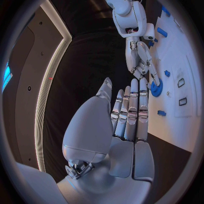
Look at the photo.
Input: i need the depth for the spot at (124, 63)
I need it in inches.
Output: 24.9 inches
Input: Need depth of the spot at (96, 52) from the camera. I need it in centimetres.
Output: 75.9 centimetres
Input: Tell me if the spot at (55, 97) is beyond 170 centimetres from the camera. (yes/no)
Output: No
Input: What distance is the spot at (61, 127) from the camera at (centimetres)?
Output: 68.3 centimetres
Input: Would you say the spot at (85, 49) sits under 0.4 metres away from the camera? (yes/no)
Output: No
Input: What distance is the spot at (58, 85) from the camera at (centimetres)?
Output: 83.4 centimetres
